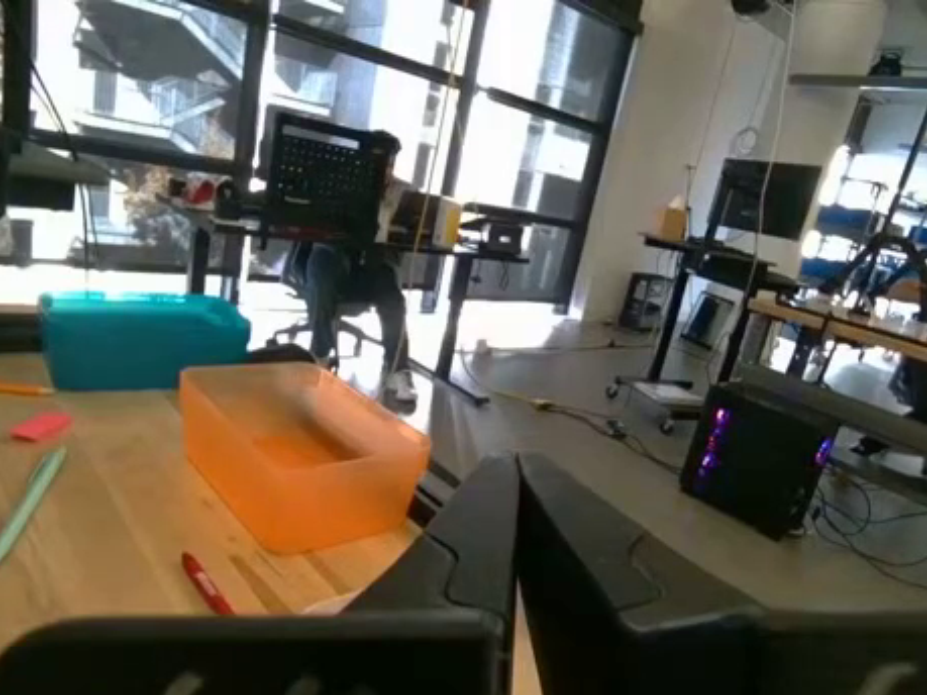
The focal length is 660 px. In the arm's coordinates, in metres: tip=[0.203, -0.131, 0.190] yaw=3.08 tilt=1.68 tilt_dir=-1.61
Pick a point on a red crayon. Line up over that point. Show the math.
Red crayon: at (196, 574)
Going straight down, the gripper lands: below the image
Offset right in the image ~ -0.128 m
Offset up in the image ~ 0.240 m
Image right, in the arm's axes = (cos(yaw), sin(yaw)) = (cos(3.08), sin(3.08)) = (-0.998, 0.062)
Image up, in the arm's axes = (-sin(yaw), cos(yaw)) = (-0.062, -0.998)
Move = offset right * image right + offset up * image up = -0.128 * (-0.998, 0.062) + 0.240 * (-0.062, -0.998) = (0.113, -0.247) m
Goal = tip + move = (0.203, -0.131) + (0.113, -0.247) = (0.316, -0.378) m
Length of the move = sqrt(0.113**2 + (-0.247)**2) = 0.272 m
Lined up before moving (within 0.02 m)? 0.272 >= 0.02, so no
